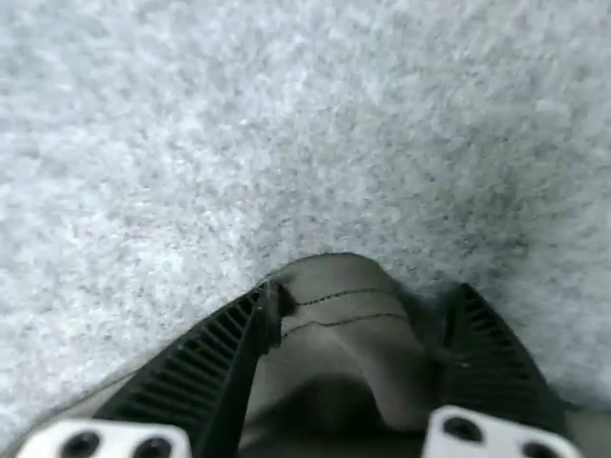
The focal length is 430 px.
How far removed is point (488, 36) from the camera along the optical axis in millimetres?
87

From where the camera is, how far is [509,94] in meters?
0.092

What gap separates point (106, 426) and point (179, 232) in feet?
0.155

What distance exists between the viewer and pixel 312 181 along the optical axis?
10.2cm

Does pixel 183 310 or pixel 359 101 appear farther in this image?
pixel 183 310

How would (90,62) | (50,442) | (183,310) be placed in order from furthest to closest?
(183,310) → (90,62) → (50,442)

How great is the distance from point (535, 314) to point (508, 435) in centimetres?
5.9

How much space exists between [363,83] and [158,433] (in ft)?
0.251

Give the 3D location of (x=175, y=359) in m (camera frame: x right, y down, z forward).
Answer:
(-0.026, 0.030, 0.095)

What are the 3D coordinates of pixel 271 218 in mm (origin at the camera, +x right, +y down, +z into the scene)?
(-6, -1, 107)

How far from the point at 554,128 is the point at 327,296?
0.063 m

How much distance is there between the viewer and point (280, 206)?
10.5 cm

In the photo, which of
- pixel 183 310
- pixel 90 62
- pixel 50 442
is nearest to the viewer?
pixel 50 442

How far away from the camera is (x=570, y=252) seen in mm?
109

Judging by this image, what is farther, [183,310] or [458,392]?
[183,310]

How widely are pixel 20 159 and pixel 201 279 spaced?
0.051 meters

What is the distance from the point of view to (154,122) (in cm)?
9.6

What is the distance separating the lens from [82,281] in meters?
0.115

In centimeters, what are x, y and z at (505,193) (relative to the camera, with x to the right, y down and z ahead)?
(5.0, -0.7, 10.2)

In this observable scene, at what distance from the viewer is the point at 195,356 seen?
9.7 cm

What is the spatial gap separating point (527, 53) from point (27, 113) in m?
0.106

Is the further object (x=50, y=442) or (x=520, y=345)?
(x=520, y=345)

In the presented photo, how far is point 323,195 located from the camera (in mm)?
103
